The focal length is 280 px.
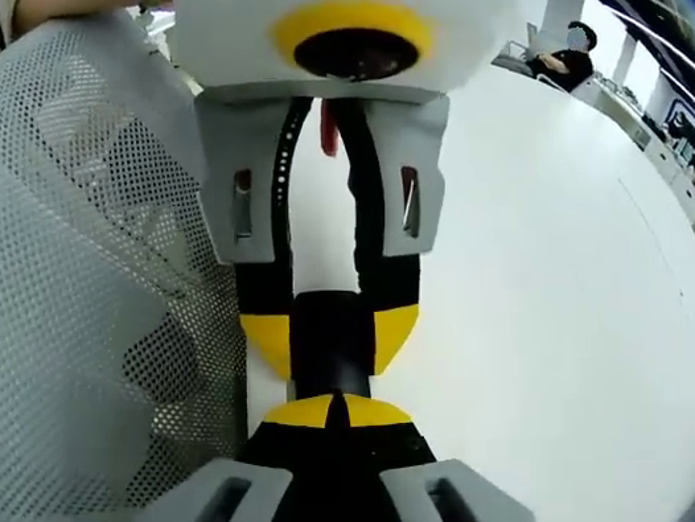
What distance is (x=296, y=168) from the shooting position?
234mm

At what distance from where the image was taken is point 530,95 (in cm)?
42.7

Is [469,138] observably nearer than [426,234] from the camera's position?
No

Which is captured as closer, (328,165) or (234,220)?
(234,220)

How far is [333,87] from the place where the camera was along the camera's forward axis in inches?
2.73

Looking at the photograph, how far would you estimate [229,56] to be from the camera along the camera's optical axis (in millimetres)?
42

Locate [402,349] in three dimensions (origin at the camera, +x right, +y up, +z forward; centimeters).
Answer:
(3.2, -5.1, 15.5)

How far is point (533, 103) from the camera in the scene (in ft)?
1.31

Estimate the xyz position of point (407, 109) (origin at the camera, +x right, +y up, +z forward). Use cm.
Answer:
(2.1, 5.2, 8.4)

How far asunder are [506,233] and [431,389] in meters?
0.14

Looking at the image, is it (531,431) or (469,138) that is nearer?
(531,431)

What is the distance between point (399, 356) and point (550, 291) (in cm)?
13.8

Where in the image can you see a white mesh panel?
(61,283)

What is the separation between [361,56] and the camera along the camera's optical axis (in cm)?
3.8

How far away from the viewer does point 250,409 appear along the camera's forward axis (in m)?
0.13

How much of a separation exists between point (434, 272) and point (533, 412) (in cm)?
12.1

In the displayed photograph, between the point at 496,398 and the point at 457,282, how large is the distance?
0.08 m

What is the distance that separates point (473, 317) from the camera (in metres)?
0.17
